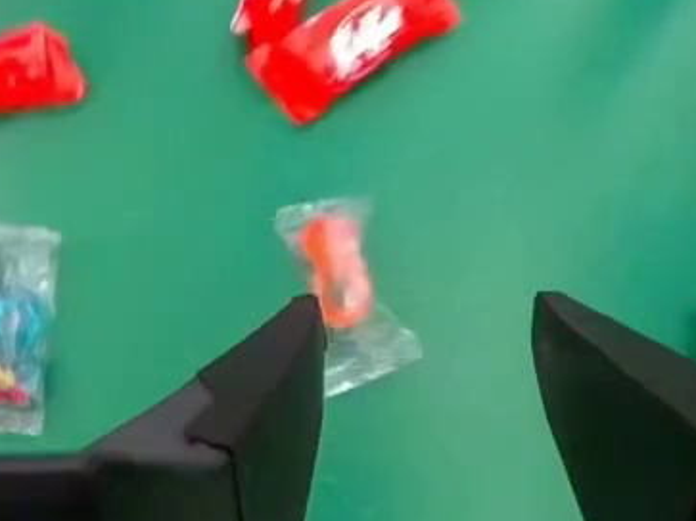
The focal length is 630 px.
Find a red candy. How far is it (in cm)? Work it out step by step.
Pixel: (399, 10)
Endpoints: (332, 6), (374, 70)
Span in pixels = √((374 - 332)² + (70 - 6)²) = 77 px
Physical span ≈ 3.4 cm
Distance = focal length × physical span / span in pixels = 630 × 3.4 / 77 = 27.8 cm
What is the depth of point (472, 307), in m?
0.249
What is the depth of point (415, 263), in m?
0.254
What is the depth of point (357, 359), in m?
0.238
